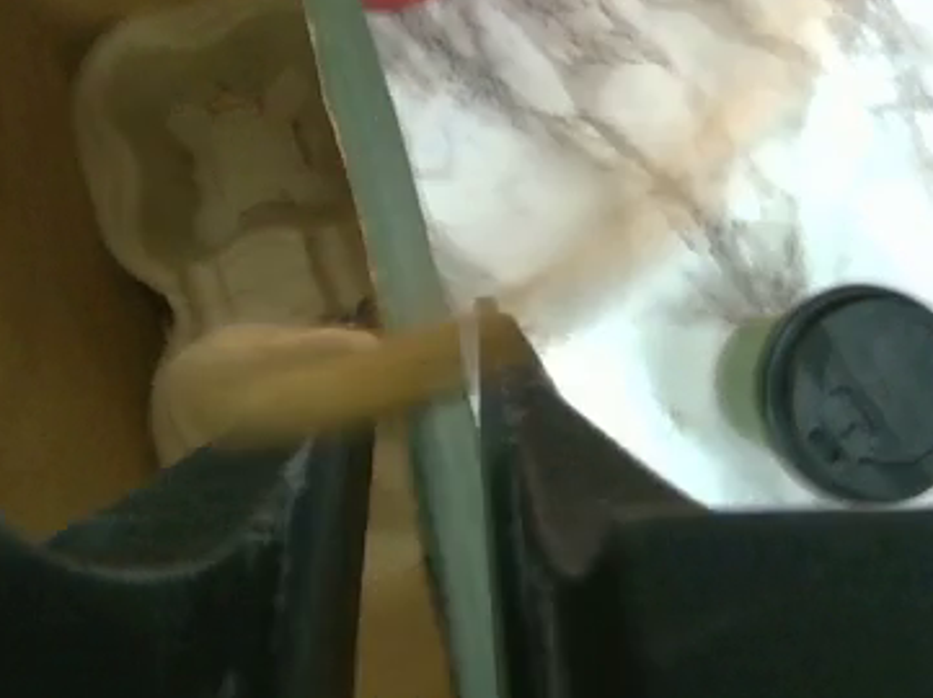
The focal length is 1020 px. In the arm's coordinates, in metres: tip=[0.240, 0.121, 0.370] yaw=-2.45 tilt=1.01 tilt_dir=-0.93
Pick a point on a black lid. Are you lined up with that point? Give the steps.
Black lid: at (864, 378)
Where the gripper would land if it went straight down: (396, 340)
Error right in the picture ≈ 0.185 m
Error up in the picture ≈ -0.017 m
Picture right, in the arm's axes = (cos(yaw), sin(yaw)) = (cos(-2.45), sin(-2.45)) = (-0.770, -0.638)
Picture up, in the arm's axes = (-sin(yaw), cos(yaw)) = (0.638, -0.770)
Move = error right · picture right + error up · picture up = 0.185 · (-0.770, -0.638) + (-0.017) · (0.638, -0.770) = (-0.153, -0.105) m
New position = tip + move = (0.240, 0.121) + (-0.153, -0.105) = (0.087, 0.016) m
Length of the move = √((-0.153)² + (-0.105)²) = 0.186 m
Lined up (within 0.02 m)? 0.186 ≥ 0.02, so no
